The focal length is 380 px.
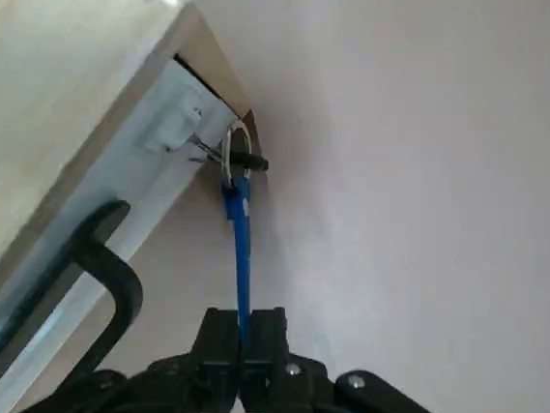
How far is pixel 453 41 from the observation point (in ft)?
0.939

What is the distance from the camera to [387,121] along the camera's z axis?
29.4cm

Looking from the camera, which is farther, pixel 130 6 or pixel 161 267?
pixel 161 267

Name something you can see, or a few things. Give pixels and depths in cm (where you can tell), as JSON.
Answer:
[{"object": "slim blue tag", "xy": [243, 246]}, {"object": "black-tipped hook", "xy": [254, 162]}, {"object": "black drawer handle", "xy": [112, 266], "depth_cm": 14.2}]

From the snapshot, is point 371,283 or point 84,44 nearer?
point 84,44

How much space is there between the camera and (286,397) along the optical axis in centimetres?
8.8

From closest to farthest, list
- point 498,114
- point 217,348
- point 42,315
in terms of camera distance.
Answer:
1. point 217,348
2. point 42,315
3. point 498,114

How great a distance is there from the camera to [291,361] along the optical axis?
0.108 metres

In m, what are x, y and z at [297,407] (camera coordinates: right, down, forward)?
(0.005, 0.046, 0.084)

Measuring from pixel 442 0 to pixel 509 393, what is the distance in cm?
32.7

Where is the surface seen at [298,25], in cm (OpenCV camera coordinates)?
(1.8, -13.8, 28.6)

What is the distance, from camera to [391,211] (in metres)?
0.303

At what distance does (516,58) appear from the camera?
0.287m

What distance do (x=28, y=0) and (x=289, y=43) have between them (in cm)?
22.9

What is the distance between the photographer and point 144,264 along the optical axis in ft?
1.016

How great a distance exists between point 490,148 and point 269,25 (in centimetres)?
19.7

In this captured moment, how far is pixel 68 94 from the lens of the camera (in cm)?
8.6

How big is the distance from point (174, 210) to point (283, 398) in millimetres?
236
